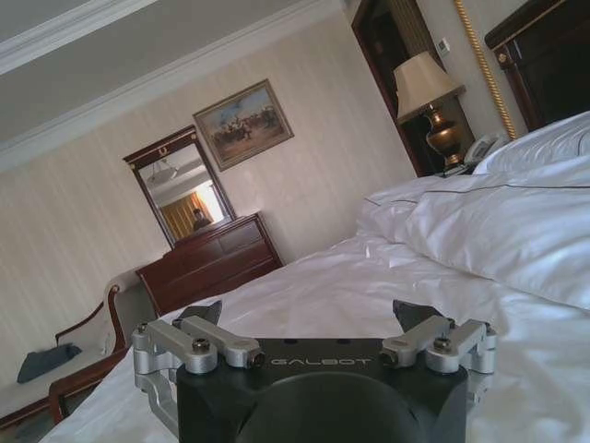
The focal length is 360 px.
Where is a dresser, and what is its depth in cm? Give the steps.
Location: (207, 265)
Endpoints: (147, 288), (270, 240)
Span in pixels = √((270 - 147)² + (288 - 240)²) = 132 px
Physical span ≈ 113.5 cm
Distance from the camera = focal length × physical span / span in pixels = 360 × 113.5 / 132 = 309.5 cm
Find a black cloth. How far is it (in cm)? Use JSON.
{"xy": [38, 364], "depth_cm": 319.8}
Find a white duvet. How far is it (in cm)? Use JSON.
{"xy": [502, 237], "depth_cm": 56.1}
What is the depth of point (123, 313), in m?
2.90
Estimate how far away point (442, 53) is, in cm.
228.6
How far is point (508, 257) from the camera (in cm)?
54.1
